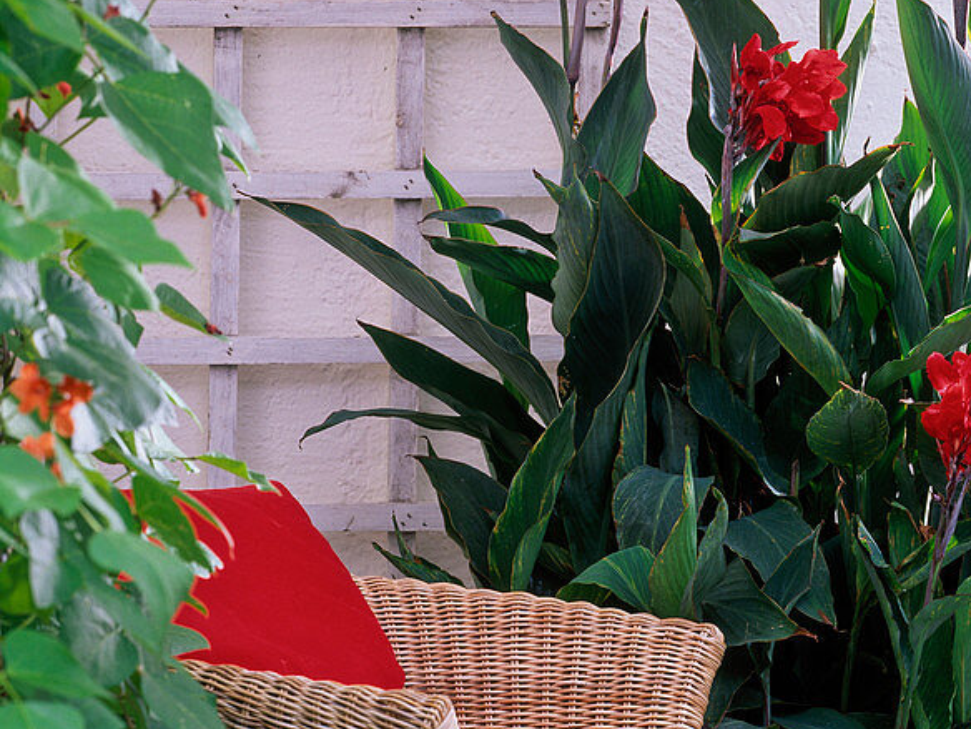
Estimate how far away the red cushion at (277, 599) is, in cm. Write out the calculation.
Endpoints: (177, 622), (378, 622)
True size ~ 21.8 cm
Size in the image = 378 - 177 = 201 px
Focal length ~ 4920 px
Distance from the camera = focal length * true size / size in the image = 4920 * 21.8 / 201 = 533.6 cm
